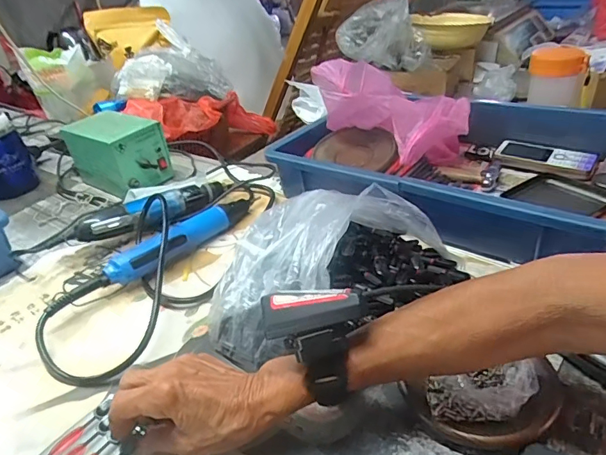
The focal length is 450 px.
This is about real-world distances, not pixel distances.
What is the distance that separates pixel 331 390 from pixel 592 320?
0.161m

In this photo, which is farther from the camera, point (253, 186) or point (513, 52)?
point (513, 52)

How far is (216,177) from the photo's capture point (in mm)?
744

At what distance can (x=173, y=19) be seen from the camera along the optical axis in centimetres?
154.2

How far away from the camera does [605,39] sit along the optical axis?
1140mm

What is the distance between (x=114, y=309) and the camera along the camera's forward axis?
1.626 ft

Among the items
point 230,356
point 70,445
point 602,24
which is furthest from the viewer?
point 602,24

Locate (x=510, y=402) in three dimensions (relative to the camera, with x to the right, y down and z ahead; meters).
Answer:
(0.145, 0.123, 0.316)

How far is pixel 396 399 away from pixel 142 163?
53.3 cm

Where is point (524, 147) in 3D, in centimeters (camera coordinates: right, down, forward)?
(31.7, -11.5, 64.6)

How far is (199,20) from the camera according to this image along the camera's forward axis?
60.03 inches

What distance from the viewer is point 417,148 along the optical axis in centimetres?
54.4

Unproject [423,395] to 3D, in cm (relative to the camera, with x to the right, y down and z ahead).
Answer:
(9.2, 12.8, 34.4)

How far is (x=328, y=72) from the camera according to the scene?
1.924ft

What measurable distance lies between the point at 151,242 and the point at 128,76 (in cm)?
57.2

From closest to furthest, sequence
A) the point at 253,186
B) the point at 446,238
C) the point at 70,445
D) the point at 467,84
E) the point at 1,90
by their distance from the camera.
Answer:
1. the point at 70,445
2. the point at 446,238
3. the point at 253,186
4. the point at 467,84
5. the point at 1,90

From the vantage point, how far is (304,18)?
106.0 cm

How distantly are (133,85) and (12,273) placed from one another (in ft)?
1.699

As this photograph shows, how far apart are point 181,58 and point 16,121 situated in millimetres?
472

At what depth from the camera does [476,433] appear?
30.9 cm

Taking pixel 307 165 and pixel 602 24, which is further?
pixel 602 24

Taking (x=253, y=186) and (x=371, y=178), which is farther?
(x=253, y=186)

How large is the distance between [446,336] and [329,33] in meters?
1.078
